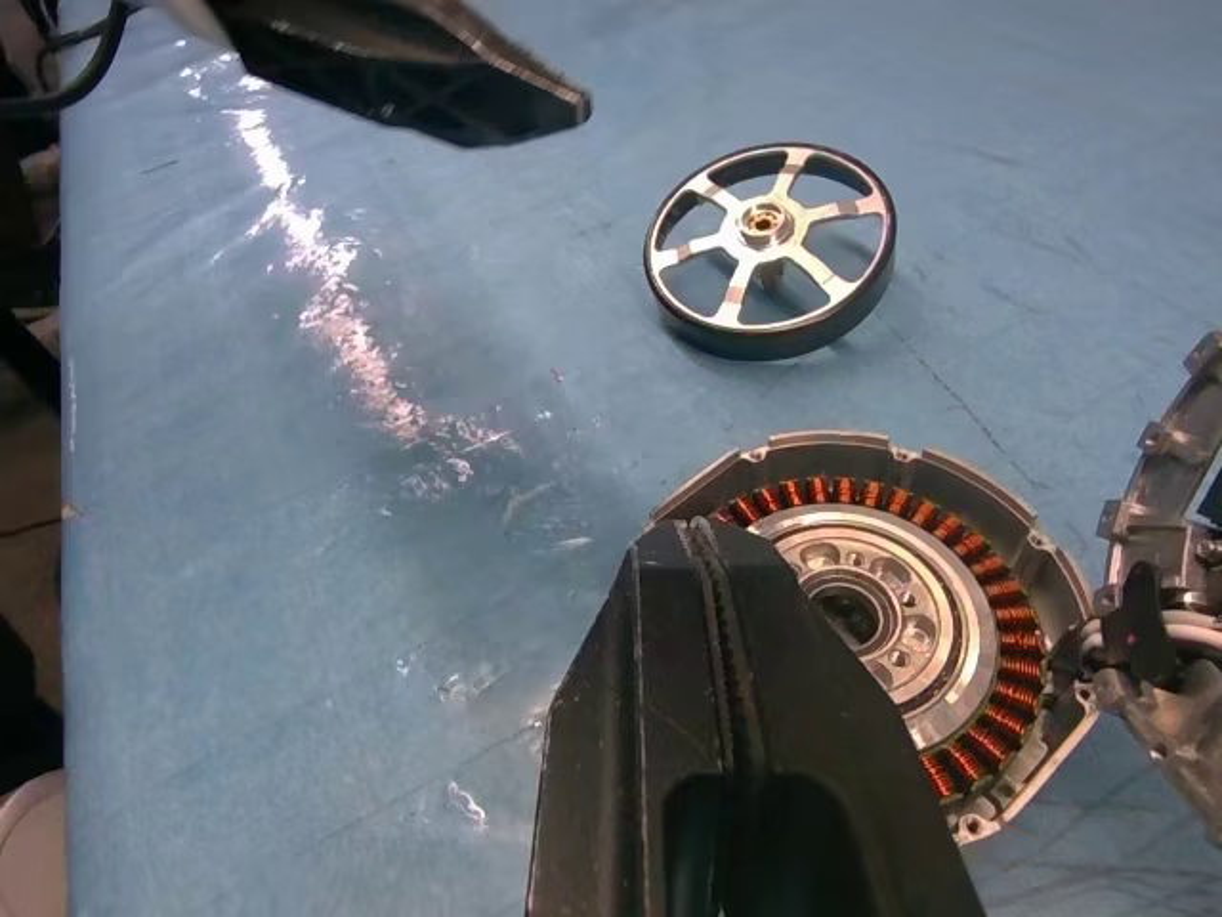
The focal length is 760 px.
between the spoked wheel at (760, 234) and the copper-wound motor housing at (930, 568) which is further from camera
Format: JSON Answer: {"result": "spoked wheel"}
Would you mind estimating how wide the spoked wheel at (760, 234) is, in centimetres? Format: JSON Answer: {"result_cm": 7.9}
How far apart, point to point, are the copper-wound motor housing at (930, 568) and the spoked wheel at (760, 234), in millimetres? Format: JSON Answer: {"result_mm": 129}
